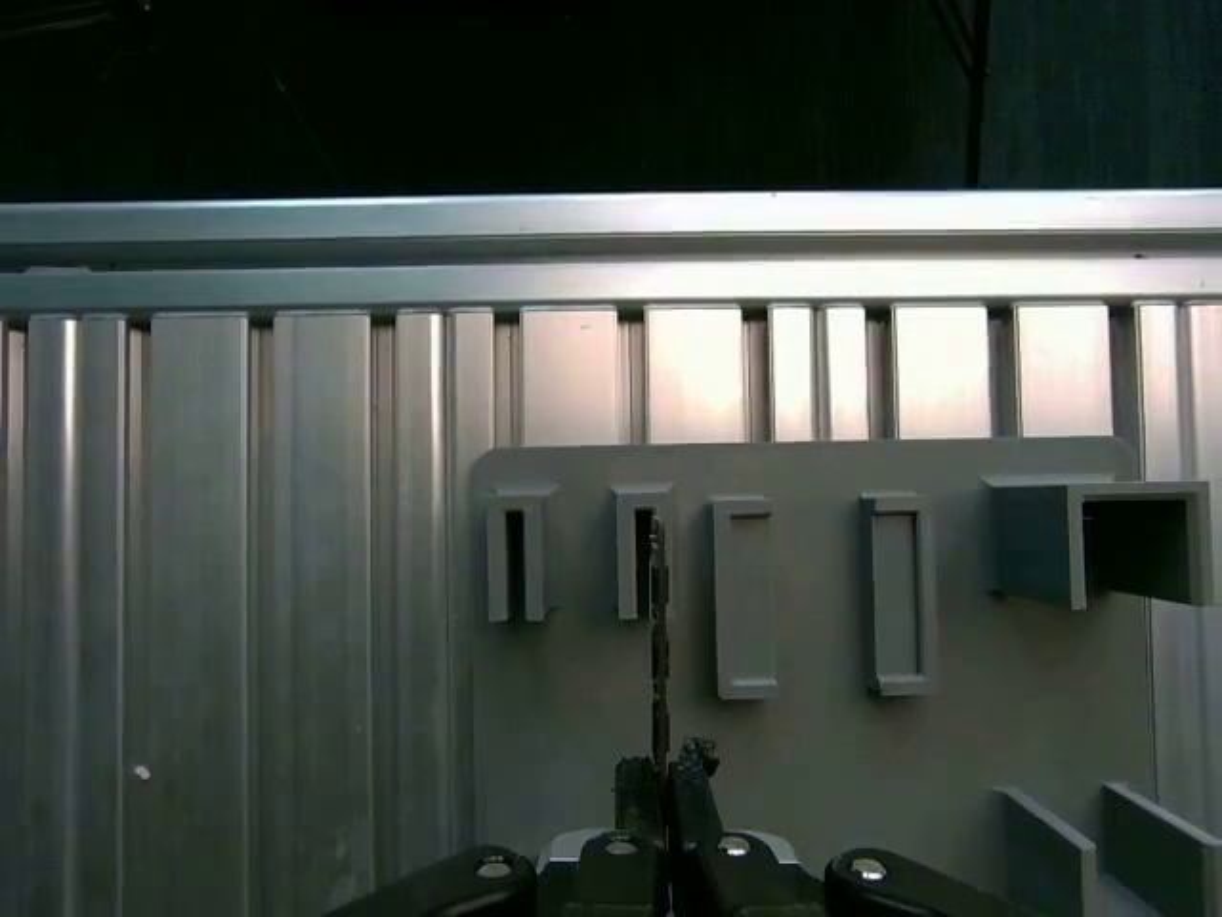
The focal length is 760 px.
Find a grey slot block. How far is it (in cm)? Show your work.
Location: (898, 524)
Opposite edges: (897, 492), (903, 695)
Apparent span = √((903 − 897)² + (695 − 492)²) = 203 px
Real span ≈ 5.9 cm
Distance from the camera = focal length × real span / apparent span = 760 × 5.9 / 203 = 22.1 cm
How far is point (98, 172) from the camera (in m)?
1.085
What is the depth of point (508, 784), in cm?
23.1
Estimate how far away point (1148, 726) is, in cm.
23.2
